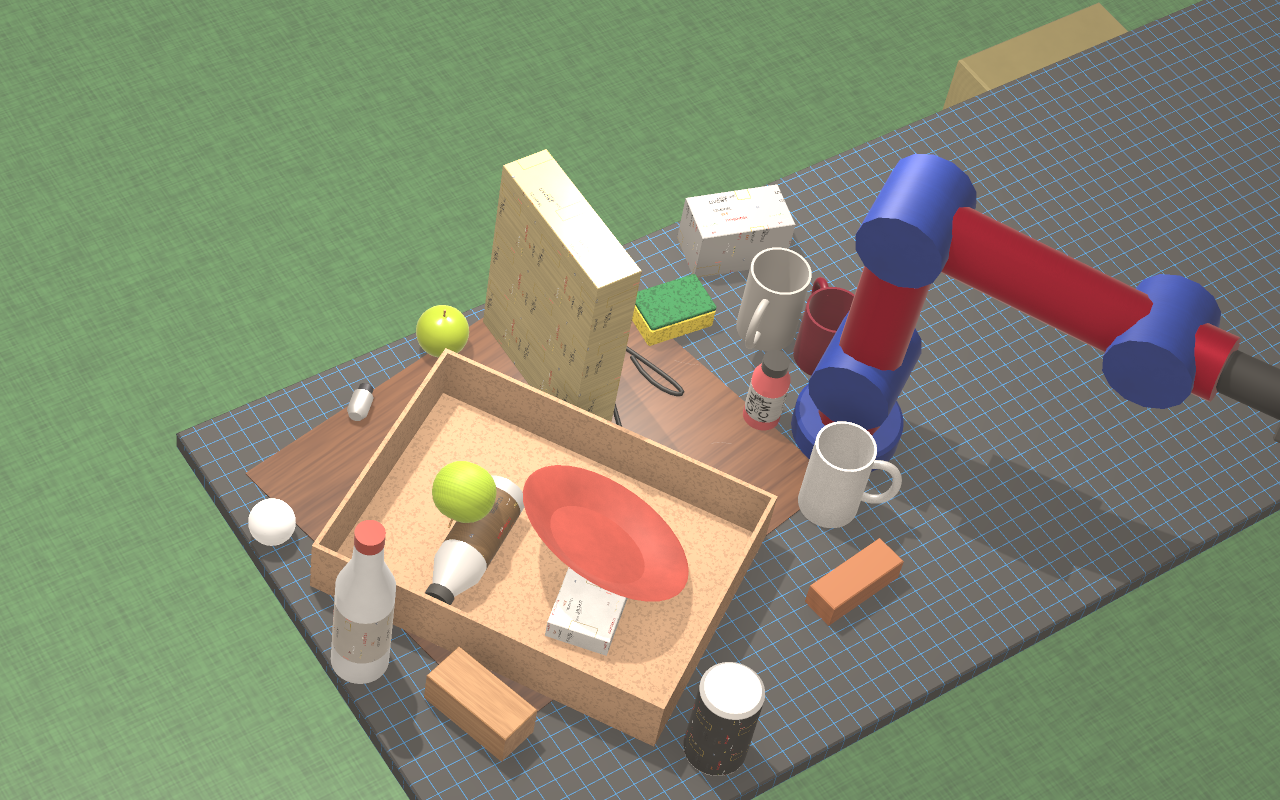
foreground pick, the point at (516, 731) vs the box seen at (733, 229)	the point at (516, 731)
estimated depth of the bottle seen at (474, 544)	2.66 metres
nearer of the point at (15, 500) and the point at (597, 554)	the point at (597, 554)
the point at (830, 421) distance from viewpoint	2.83 metres
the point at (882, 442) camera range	2.84 metres
